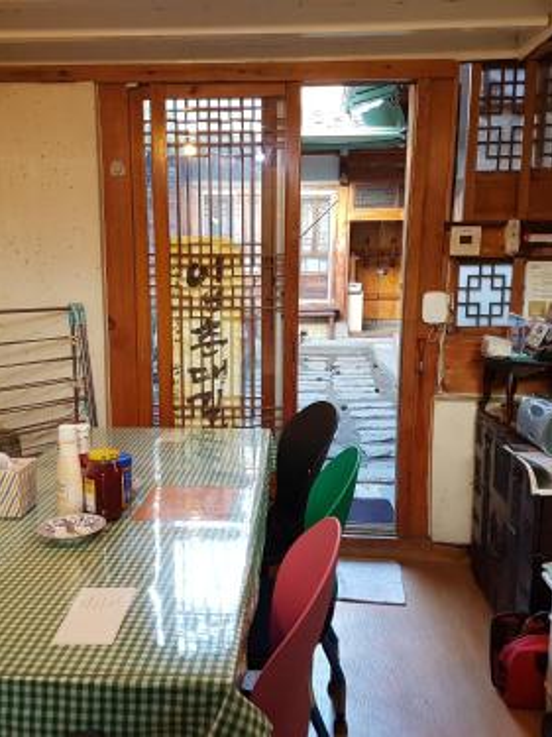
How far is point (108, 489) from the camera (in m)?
1.68
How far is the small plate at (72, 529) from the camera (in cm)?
159.3
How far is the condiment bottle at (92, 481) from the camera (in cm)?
168.1
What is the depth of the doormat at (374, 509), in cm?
356.1
